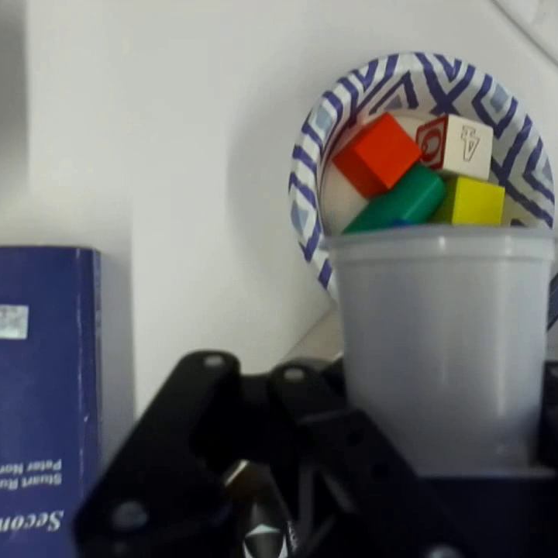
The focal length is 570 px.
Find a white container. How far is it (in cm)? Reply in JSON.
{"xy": [440, 284], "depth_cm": 11.3}
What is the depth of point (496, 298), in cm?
11.3
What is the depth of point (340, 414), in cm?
10.3
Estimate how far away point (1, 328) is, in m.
0.229
